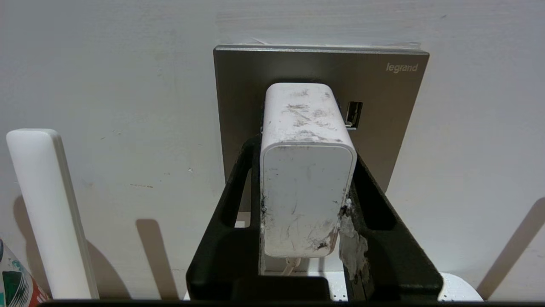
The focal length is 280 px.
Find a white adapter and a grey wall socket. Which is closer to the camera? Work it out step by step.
White adapter: pixel (307, 170), depth ≈ 9.0 cm
Grey wall socket: pixel (383, 85), depth ≈ 12.0 cm
Comparison: 9.0 < 12.0
Answer: white adapter
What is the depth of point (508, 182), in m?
0.160
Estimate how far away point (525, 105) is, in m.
0.135
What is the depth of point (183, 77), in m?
0.126
